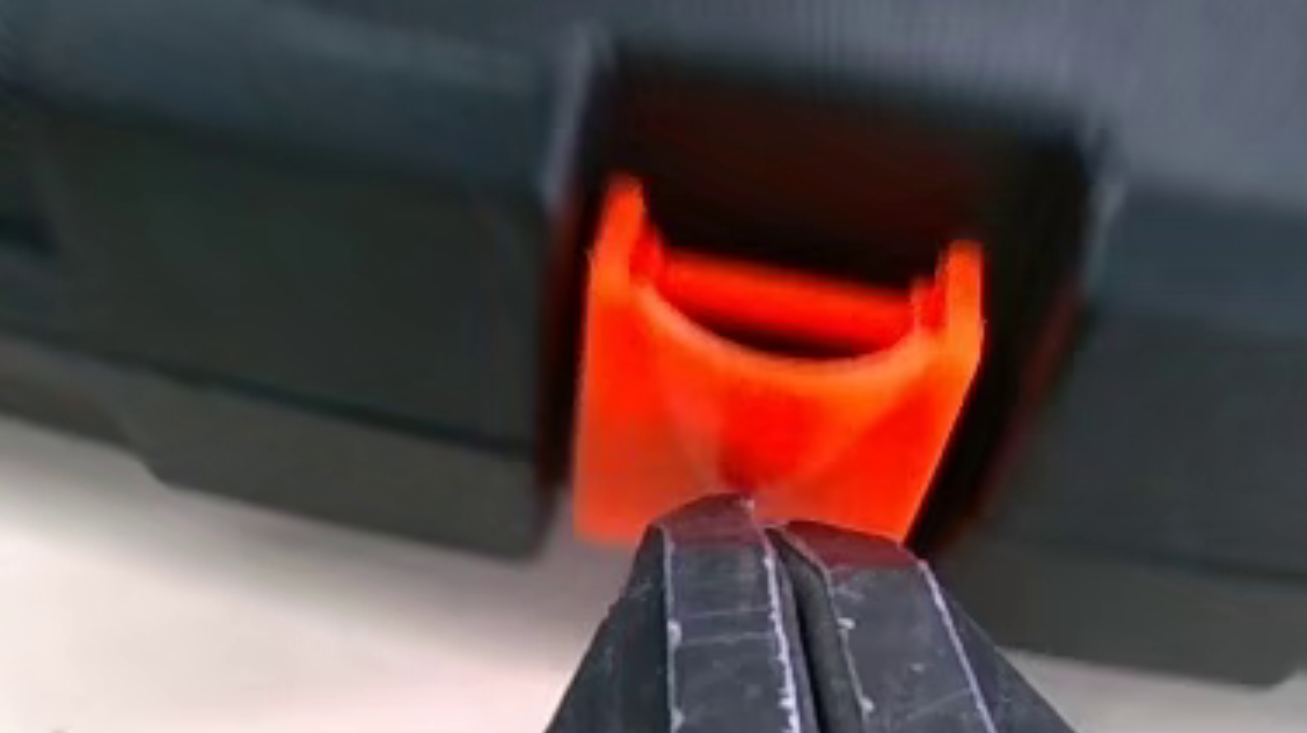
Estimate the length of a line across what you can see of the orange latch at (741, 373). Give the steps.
True size ≈ 2.7 cm
Edges: (577, 355), (968, 398)
Apparent size = √((968 − 577)² + (398 − 355)²) = 393 px
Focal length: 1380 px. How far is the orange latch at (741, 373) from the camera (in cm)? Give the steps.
Distance = focal length × true size ÷ apparent size = 1380 × 2.7 ÷ 393 = 9.5 cm
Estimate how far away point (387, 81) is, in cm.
9.1
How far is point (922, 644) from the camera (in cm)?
7.3
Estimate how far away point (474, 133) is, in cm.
9.1
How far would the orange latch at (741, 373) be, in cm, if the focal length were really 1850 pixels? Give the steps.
Distance = focal length × true size ÷ apparent size = 1850 × 2.7 ÷ 393 = 12.7 cm
